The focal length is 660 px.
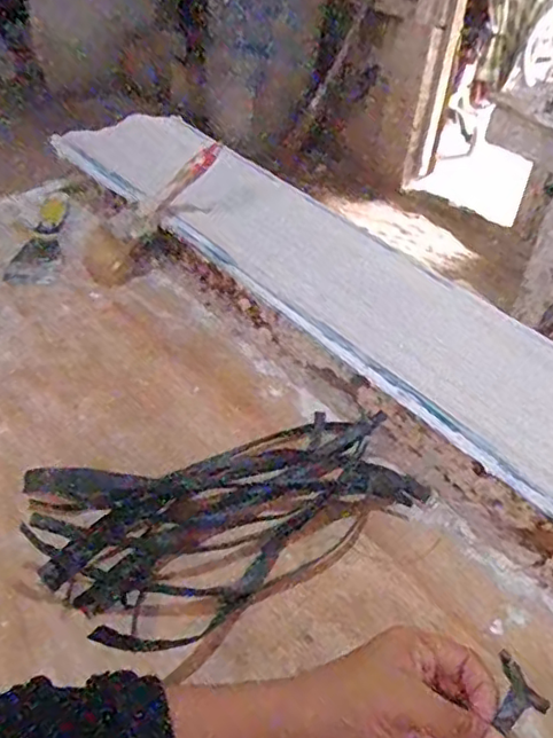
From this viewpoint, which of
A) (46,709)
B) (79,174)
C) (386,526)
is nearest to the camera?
(46,709)

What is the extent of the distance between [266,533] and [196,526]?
5.5 centimetres

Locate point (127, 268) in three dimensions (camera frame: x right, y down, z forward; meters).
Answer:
(-0.175, -0.117, 0.790)

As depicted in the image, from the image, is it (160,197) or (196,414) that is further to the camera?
(160,197)

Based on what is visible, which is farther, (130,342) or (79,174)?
(79,174)

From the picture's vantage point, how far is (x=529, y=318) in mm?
1610

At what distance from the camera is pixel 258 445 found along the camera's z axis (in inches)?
22.84

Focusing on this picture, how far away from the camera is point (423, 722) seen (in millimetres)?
334

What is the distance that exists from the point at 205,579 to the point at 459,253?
2439mm

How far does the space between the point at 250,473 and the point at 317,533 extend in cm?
7.5

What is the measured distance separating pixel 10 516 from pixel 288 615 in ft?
0.726

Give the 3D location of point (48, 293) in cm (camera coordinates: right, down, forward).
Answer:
(-25.5, -8.3, 75.2)

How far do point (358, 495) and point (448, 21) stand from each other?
2556 millimetres

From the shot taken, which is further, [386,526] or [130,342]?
[130,342]

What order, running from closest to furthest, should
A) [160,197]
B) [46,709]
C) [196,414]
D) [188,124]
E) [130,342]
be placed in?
[46,709] → [196,414] → [130,342] → [160,197] → [188,124]

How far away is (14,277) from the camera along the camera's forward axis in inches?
30.16

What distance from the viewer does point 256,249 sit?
80.4cm

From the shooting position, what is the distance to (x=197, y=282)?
30.68 inches

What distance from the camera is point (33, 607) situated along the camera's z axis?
1.478ft

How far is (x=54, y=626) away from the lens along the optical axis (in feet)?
1.453

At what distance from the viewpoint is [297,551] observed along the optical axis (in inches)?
19.94

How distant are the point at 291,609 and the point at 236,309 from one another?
1.224ft

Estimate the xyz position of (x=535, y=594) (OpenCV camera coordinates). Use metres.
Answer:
(0.198, 0.172, 0.497)
